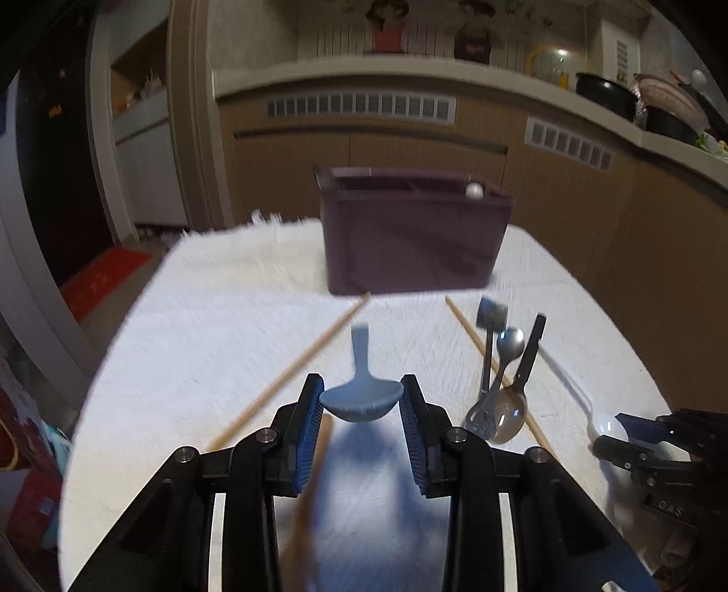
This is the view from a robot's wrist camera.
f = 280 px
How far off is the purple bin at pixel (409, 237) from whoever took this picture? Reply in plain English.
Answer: The camera sees the purple bin at pixel (409, 237) at a depth of 23.6 cm.
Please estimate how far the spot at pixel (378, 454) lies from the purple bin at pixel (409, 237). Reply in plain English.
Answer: The segment joining the spot at pixel (378, 454) and the purple bin at pixel (409, 237) has a length of 17.4 cm.
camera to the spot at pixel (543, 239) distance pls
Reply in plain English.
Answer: The scene depth at the spot at pixel (543, 239) is 68.8 cm.
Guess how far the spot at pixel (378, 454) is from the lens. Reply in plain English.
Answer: The camera sees the spot at pixel (378, 454) at a depth of 15.7 cm.
